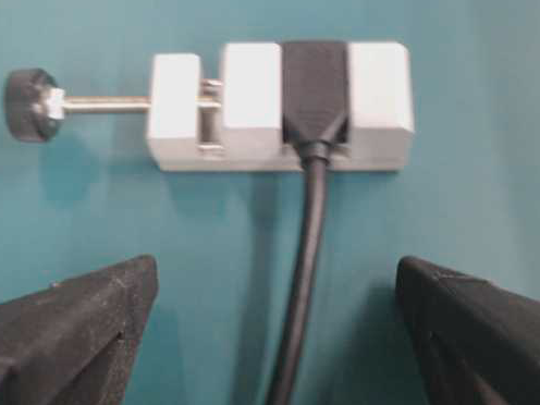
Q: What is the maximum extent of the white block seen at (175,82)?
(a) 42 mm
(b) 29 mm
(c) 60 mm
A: b
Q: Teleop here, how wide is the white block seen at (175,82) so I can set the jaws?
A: 12 mm
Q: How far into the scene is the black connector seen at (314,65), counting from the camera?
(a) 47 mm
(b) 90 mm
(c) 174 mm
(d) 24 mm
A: c
